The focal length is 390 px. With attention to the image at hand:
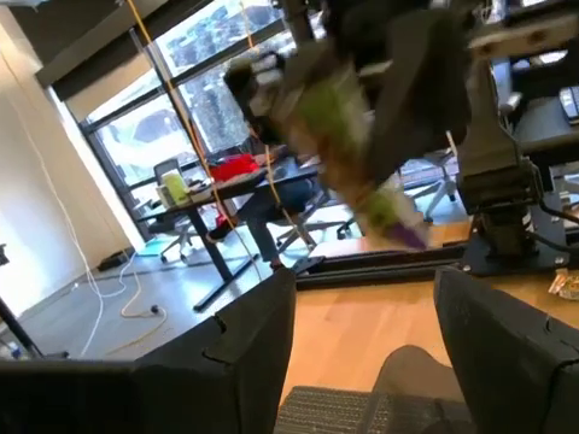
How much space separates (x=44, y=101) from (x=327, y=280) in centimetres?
511.6

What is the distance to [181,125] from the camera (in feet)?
13.980

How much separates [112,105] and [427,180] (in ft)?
11.554

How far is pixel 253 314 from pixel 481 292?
0.050 meters

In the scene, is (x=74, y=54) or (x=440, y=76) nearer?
(x=440, y=76)

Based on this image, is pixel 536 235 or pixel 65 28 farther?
pixel 65 28

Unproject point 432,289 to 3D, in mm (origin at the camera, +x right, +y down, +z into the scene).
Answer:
(201, 102, 531)

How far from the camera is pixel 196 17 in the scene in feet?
11.729

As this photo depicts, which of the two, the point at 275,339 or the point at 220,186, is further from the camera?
the point at 220,186

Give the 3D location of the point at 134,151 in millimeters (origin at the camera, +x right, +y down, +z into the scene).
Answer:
(-1803, -769, 4727)

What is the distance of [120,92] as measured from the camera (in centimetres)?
433.7

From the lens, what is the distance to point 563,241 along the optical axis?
458 millimetres

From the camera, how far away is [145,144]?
4.596 metres

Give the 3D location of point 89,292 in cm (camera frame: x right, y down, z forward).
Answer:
(-220.6, 84.1, 449.7)

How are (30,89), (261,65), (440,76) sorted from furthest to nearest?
(30,89), (261,65), (440,76)

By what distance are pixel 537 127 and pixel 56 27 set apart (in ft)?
15.393

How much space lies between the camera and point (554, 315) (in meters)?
0.397

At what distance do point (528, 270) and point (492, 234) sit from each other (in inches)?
2.39

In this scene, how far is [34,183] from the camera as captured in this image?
14.673ft

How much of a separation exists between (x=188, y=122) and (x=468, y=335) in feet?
14.134

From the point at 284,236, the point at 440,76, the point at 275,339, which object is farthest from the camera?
the point at 284,236

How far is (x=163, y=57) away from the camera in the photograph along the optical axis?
12.843 ft

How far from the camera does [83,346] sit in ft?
10.371
